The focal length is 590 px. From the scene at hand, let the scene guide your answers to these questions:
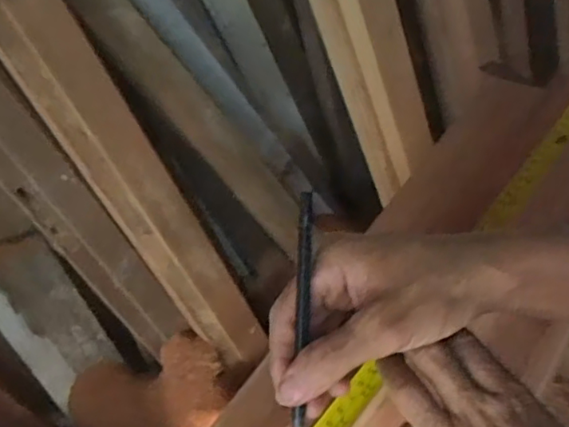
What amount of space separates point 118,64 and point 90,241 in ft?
1.035

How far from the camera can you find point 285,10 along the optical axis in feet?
4.170

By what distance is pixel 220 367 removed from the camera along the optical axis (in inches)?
53.28

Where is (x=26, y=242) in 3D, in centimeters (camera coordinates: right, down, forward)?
(-48.9, 5.3, 118.9)

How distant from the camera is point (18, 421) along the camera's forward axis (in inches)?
47.96

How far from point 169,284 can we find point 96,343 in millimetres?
236

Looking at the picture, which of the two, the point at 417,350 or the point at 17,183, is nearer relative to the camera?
the point at 417,350

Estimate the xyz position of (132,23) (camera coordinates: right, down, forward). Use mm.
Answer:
(-257, -323, 1017)

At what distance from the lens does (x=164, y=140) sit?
47.55 inches

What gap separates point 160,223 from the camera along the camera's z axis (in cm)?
113.3

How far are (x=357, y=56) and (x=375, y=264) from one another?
90.7 centimetres

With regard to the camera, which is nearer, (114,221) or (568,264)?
(568,264)

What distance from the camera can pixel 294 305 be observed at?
0.343m

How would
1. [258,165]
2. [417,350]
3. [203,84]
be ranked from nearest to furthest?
[417,350] < [203,84] < [258,165]

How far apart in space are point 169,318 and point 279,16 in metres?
0.681

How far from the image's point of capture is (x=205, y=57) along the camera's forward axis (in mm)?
1144

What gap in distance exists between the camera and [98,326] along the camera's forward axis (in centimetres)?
130.2

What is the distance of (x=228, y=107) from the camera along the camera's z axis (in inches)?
47.25

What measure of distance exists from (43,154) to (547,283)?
86.4 cm

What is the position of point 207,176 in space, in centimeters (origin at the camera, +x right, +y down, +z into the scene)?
(-16.3, -8.1, 130.0)

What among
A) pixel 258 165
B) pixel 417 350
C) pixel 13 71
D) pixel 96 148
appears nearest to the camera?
pixel 417 350

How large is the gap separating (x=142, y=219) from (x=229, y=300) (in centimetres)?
29.1

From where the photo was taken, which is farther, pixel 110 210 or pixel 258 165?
pixel 258 165
